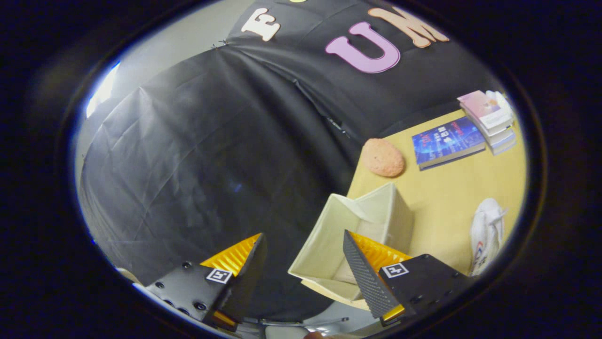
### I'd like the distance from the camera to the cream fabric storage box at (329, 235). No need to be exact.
around 15 inches

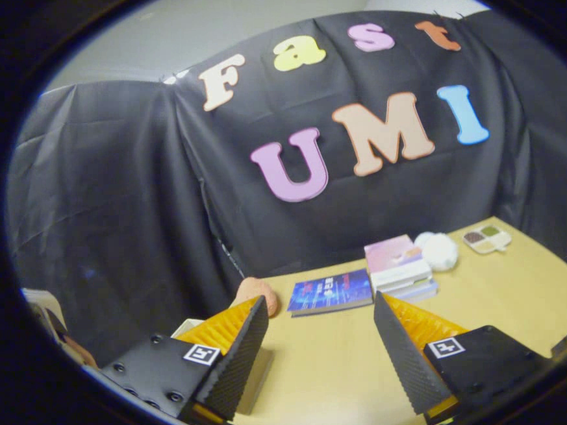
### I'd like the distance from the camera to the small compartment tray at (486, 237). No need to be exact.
around 20 inches

